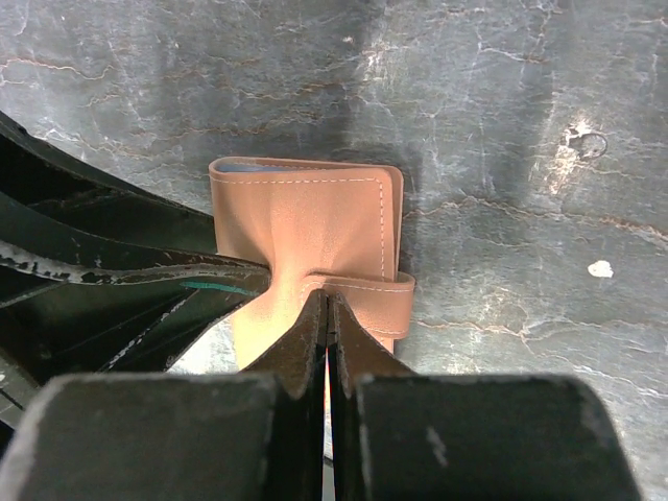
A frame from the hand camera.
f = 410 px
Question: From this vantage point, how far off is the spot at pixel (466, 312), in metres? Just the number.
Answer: 0.158

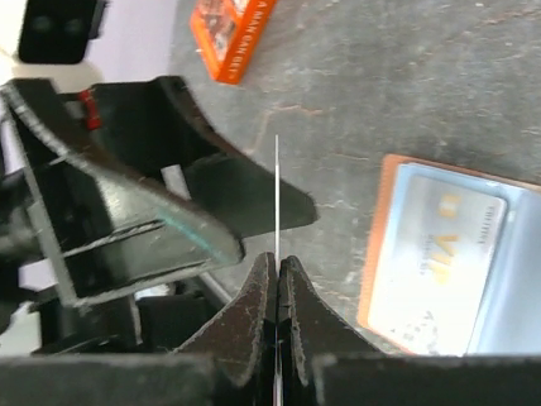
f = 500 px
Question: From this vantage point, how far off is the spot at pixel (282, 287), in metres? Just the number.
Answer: 0.116

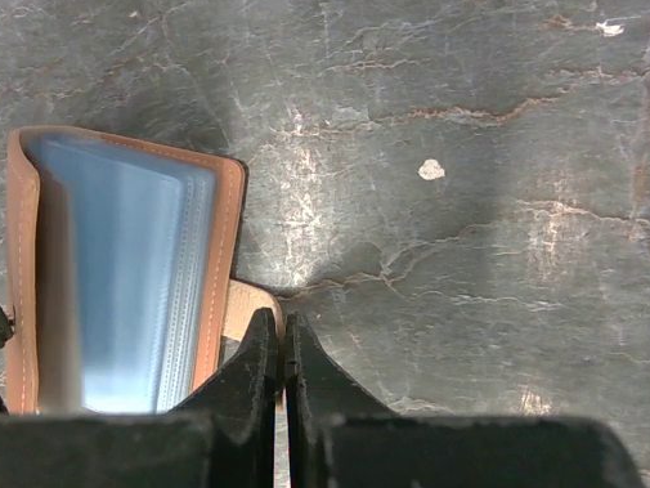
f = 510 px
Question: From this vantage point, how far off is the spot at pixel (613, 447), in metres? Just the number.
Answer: 0.035

